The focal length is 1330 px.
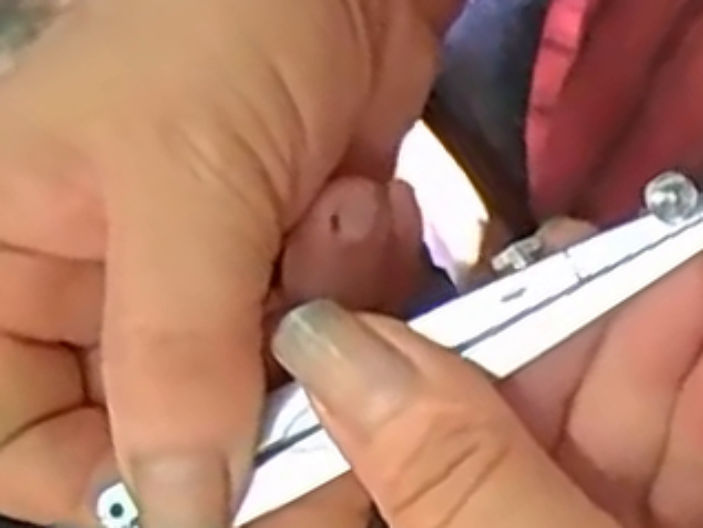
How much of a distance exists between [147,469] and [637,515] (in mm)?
70

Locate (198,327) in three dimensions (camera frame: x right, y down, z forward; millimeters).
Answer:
(-21, 9, 181)

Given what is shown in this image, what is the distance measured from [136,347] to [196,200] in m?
0.022

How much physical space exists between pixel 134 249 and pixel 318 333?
0.029 meters

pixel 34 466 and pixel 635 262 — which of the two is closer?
pixel 635 262

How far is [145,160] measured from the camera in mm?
188

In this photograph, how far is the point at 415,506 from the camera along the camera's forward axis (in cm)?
17.1

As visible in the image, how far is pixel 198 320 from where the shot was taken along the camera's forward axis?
0.181 metres

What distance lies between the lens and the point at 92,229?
0.667ft

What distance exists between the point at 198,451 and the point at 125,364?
1.6 cm

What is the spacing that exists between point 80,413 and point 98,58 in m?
0.056

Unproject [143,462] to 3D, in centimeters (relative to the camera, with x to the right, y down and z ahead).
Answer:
(-2.9, 2.8, 18.6)

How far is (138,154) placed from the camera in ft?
0.619

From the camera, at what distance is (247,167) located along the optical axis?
0.615 ft

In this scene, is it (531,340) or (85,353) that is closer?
(531,340)

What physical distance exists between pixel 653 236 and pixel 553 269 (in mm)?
14

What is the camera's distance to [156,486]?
18.6cm

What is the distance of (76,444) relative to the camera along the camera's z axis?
8.18 inches

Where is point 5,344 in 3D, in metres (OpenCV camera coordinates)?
(-0.053, 0.012, 0.204)

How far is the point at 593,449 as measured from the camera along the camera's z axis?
19.0 centimetres
